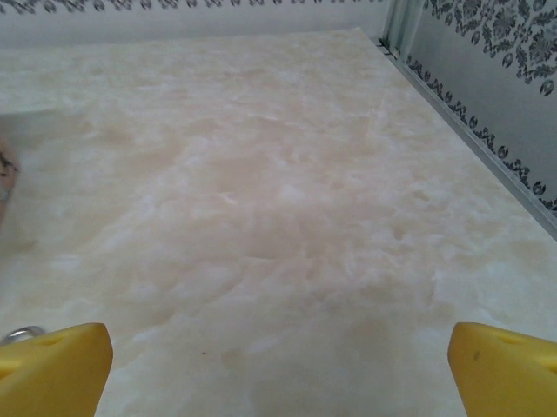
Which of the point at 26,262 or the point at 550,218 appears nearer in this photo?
the point at 26,262

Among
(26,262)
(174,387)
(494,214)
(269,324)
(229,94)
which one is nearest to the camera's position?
(174,387)

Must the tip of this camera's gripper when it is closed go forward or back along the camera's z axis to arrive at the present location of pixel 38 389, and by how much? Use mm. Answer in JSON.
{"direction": "back", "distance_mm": 26}

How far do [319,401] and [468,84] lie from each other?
0.418 m

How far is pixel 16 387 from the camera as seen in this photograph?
6.2 cm

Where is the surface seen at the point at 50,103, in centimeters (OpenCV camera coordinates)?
(-24.3, -11.6, 36.1)

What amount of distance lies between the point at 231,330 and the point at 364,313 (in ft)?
0.273

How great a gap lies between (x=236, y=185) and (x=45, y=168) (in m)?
0.168

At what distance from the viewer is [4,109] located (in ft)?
1.153

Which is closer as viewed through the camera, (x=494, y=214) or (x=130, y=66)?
(x=494, y=214)

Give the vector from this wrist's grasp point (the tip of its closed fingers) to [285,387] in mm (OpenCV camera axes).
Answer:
(3, 60, 91)

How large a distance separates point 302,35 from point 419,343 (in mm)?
455

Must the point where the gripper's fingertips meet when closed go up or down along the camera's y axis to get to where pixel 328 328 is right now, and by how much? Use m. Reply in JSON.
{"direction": "down", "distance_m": 0.035}

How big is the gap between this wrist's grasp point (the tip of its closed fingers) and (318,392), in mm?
111

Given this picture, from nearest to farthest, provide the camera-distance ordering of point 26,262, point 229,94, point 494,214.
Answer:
point 26,262
point 494,214
point 229,94

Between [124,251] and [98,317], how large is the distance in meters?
0.049

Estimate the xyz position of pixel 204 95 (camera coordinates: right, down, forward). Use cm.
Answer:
(-8.3, -13.1, 38.2)

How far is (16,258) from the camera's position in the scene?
233 millimetres

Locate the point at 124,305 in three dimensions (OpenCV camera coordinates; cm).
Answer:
(-9.6, 5.8, 21.3)

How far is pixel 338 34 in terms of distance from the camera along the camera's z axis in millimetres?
507

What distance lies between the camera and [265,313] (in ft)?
0.697

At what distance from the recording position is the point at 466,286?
229 mm

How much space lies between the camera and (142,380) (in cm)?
18.4

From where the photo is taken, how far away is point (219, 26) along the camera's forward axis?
1.615ft

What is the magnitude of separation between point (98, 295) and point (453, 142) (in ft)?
1.102

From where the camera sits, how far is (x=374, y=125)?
1.156 feet

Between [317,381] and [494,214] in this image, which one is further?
[494,214]
